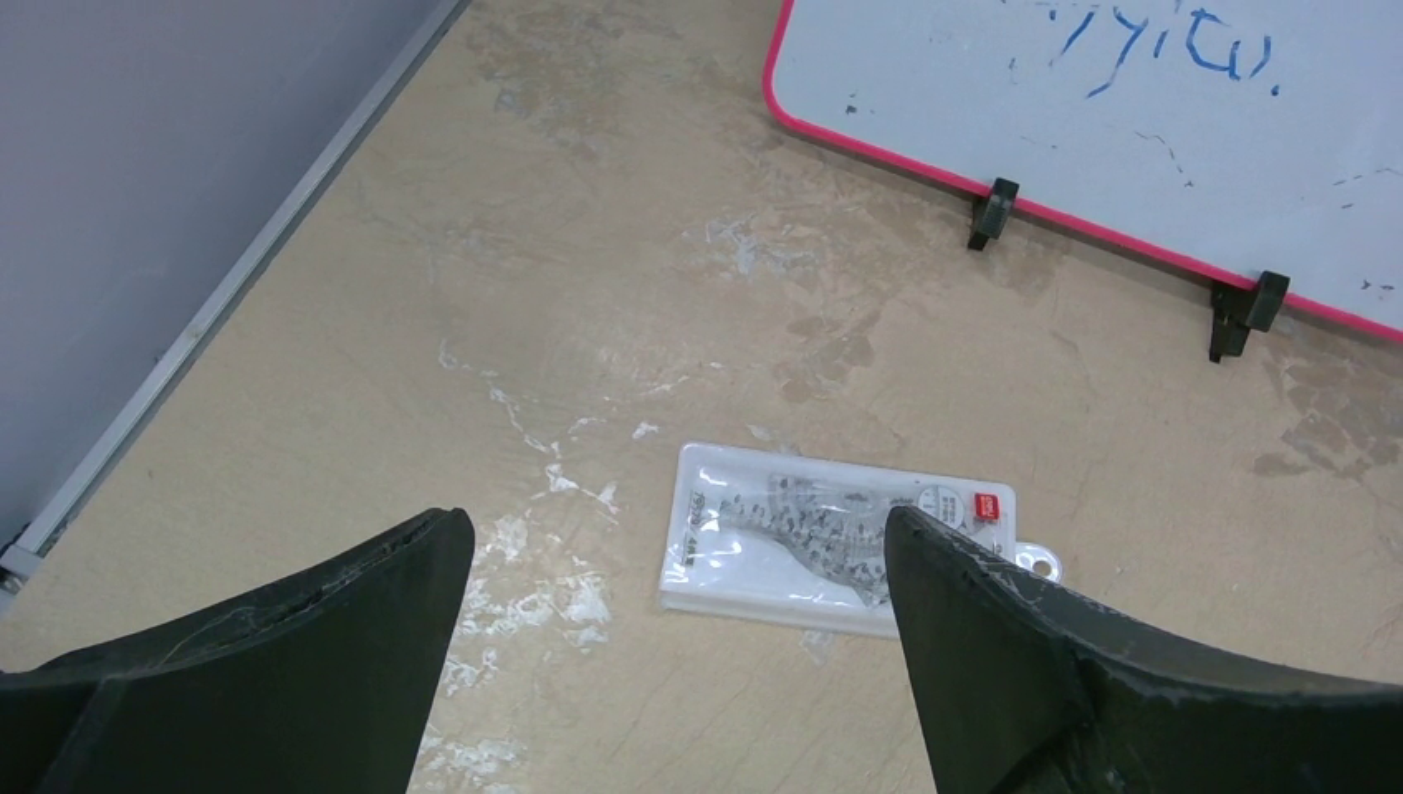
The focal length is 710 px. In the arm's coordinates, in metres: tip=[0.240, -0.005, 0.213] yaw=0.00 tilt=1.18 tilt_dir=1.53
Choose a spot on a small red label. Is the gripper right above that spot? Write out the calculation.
Small red label: pixel (986, 503)
Where the gripper would land: (652, 602)
Gap right in the picture ≈ 0.168 m
Gap up in the picture ≈ 0.048 m
Picture right, in the arm's axes = (cos(yaw), sin(yaw)) = (cos(0.00), sin(0.00)) = (1.000, 0.000)
Picture up, in the arm's axes = (-sin(yaw), cos(yaw)) = (0.000, 1.000)
Move = gap right · picture right + gap up · picture up = 0.168 · (1.000, 0.000) + 0.048 · (0.000, 1.000) = (0.168, 0.048) m
New position = tip + move = (0.240, -0.005) + (0.168, 0.048) = (0.408, 0.043) m
Length of the move = √(0.168² + 0.048²) = 0.175 m
Lined up (within 0.02 m)? 0.175 ≥ 0.02, so no
